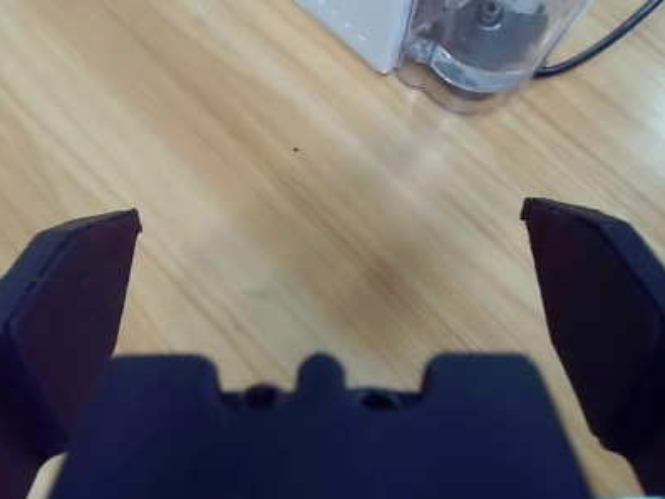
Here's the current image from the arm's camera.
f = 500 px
Q: Find the depth of the spot at pixel column 297, row 345.
a. 0.026 m
b. 0.272 m
c. 0.057 m
d. 0.125 m
A: b.
Q: Distance from the spot at pixel column 314, row 253 to the spot at pixel column 297, row 345?
a. 0.053 m
b. 0.015 m
c. 0.023 m
d. 0.035 m
A: a.
Q: Compute the depth of the spot at pixel column 275, row 116 in camera coordinates.
a. 0.207 m
b. 0.306 m
A: b.
Q: Quick one: depth of the spot at pixel column 314, row 253?
a. 0.616 m
b. 1.329 m
c. 0.285 m
d. 0.132 m
A: c.
Q: Depth of the spot at pixel column 454, row 295 from the viewer?
a. 0.152 m
b. 0.281 m
A: b.
Q: Tell me the distance from the viewpoint to the spot at pixel column 463, row 71.
a. 0.098 m
b. 0.275 m
c. 0.058 m
d. 0.164 m
A: b.
Q: the depth at the spot at pixel column 354, row 133?
a. 0.154 m
b. 0.077 m
c. 0.039 m
d. 0.305 m
A: d.
